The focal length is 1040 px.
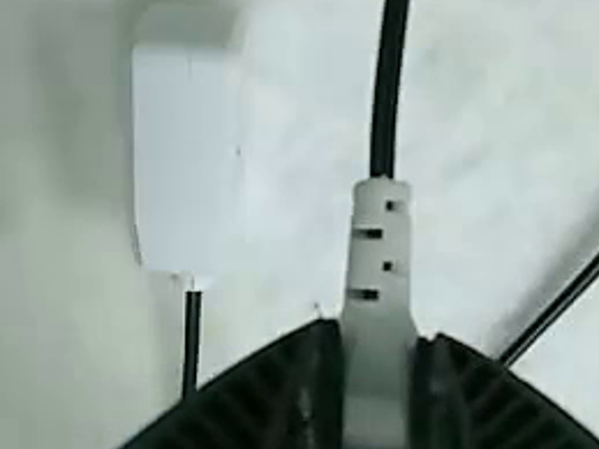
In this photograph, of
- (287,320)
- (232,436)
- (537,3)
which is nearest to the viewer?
(232,436)

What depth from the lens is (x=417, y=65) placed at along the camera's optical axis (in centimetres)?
21.5

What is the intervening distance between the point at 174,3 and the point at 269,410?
122mm

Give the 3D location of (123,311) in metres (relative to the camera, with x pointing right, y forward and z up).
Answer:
(-0.039, 0.240, -0.019)

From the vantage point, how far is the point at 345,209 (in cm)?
22.7

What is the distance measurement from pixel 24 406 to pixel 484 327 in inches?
4.22

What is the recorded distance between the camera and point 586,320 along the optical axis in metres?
0.232

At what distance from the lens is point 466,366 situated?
119 mm

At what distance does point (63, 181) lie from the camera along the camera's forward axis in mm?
230

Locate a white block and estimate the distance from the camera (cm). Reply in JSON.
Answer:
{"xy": [186, 153], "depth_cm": 20.5}

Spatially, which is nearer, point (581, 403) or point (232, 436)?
point (232, 436)

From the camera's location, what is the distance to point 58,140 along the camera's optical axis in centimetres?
22.7

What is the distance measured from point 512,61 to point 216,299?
0.274ft

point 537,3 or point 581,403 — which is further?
point 581,403

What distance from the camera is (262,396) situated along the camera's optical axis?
115mm

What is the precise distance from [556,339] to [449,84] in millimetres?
65

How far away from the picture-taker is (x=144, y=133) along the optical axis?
20.2cm

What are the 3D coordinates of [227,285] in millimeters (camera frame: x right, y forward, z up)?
(-16, 234, -14)

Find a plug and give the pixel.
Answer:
(378, 269)
